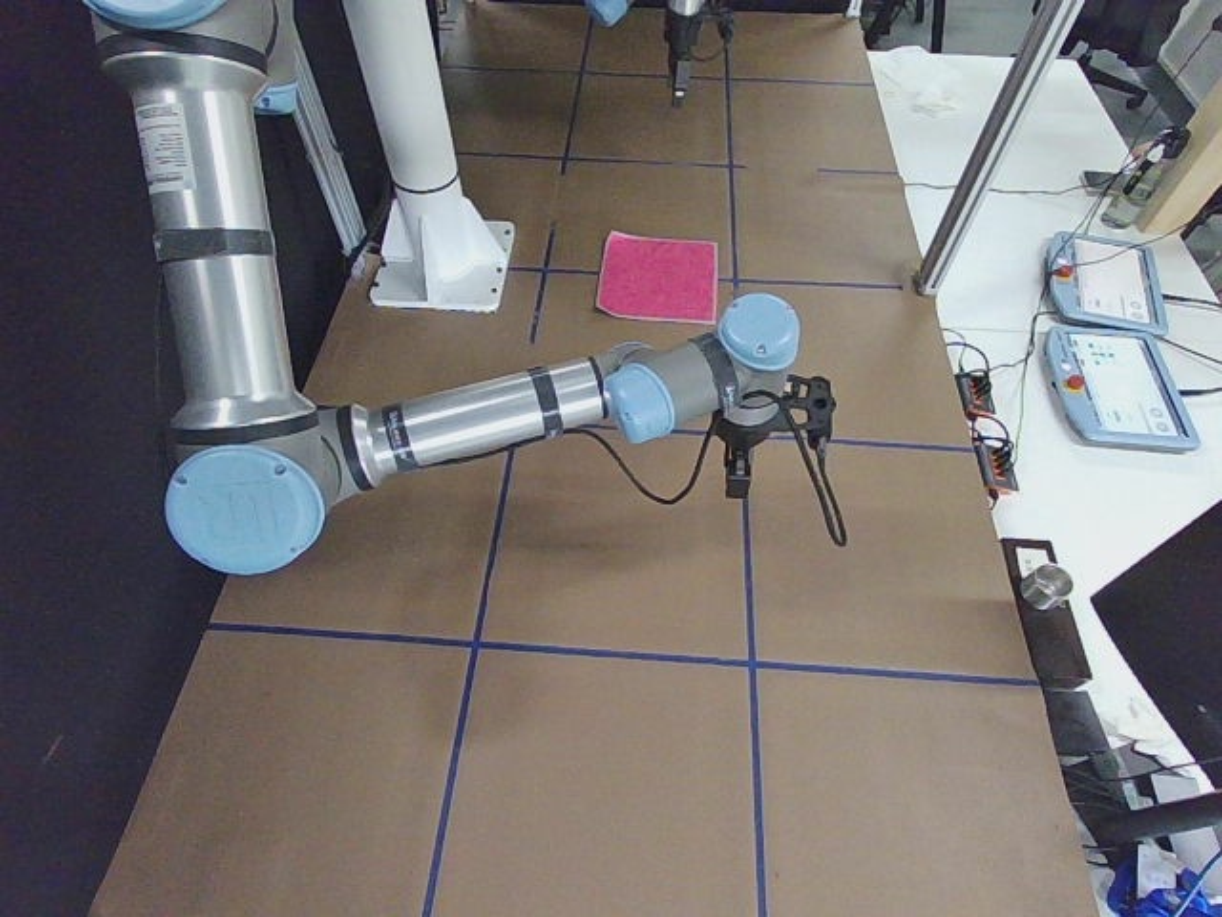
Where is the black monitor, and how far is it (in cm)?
(1163, 614), 88.5 cm
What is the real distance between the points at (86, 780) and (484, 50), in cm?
192.5
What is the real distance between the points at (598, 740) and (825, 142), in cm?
151.4
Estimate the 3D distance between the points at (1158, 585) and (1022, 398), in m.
0.59
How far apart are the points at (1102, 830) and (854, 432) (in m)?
0.66
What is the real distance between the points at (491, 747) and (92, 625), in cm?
54.6
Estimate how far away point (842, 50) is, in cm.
201.8
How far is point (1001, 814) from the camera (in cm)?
89.2
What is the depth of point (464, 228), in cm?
137.9
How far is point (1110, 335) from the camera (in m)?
1.47
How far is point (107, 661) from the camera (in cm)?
96.7
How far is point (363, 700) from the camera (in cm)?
97.5
